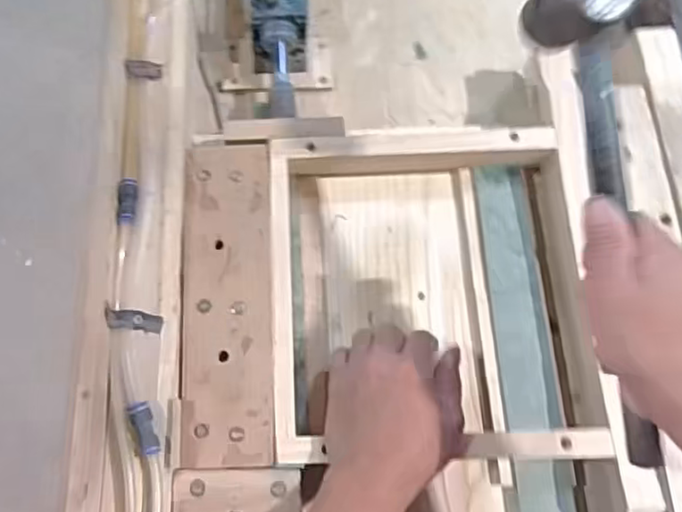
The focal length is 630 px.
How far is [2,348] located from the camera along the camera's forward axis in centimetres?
42.6

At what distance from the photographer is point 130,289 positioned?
1.707 ft

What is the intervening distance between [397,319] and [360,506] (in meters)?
0.201

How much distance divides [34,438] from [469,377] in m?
0.376

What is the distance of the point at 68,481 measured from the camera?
0.423 meters

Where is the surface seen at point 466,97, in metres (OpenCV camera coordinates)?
(0.135, -0.174, 0.698)

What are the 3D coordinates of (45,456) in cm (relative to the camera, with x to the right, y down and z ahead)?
(-20.3, 13.7, 41.7)

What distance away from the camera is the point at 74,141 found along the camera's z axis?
47.3 centimetres

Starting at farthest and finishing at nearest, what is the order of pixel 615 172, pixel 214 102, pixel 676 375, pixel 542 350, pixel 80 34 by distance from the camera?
1. pixel 214 102
2. pixel 542 350
3. pixel 80 34
4. pixel 615 172
5. pixel 676 375

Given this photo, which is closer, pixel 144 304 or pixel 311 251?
pixel 144 304

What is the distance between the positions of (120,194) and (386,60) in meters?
0.338

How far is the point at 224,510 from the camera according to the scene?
0.492 metres

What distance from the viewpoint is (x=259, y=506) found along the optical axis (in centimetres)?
49.7

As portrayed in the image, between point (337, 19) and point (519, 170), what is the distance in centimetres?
26.5

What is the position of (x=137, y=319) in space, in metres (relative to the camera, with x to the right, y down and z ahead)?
(-0.171, 0.053, 0.513)

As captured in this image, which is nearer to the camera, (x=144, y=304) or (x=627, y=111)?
(x=144, y=304)

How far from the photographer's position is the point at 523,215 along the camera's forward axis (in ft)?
2.102

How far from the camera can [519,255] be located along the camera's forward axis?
62.5 centimetres

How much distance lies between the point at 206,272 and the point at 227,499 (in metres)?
0.185

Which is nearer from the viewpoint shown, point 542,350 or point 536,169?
point 542,350

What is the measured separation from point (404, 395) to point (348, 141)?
241 mm

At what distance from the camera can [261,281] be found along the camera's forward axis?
55.8 centimetres

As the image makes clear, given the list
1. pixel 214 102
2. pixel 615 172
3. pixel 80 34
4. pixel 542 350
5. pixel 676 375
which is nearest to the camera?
pixel 676 375
